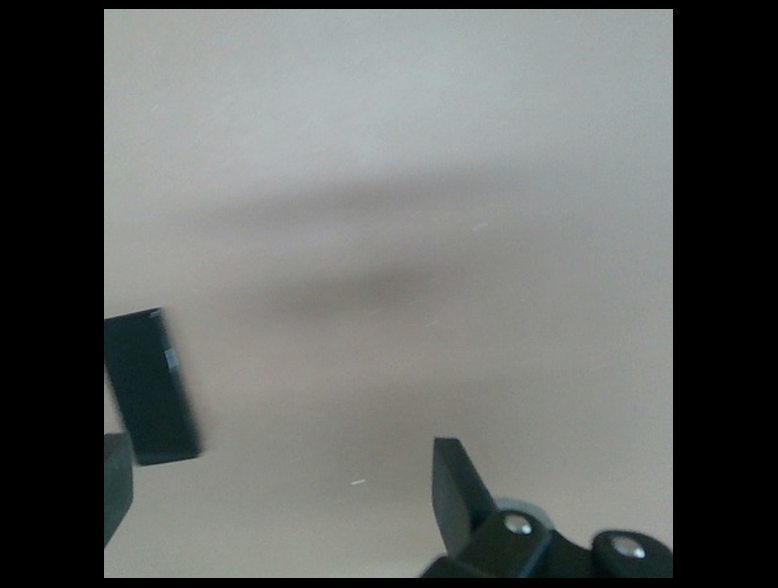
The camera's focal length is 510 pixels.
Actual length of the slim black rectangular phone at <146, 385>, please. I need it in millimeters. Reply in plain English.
At full length, the slim black rectangular phone at <146, 385> measures close to 160 mm.
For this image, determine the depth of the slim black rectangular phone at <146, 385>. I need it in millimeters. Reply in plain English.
The distance from the camera to the slim black rectangular phone at <146, 385> is 506 mm.
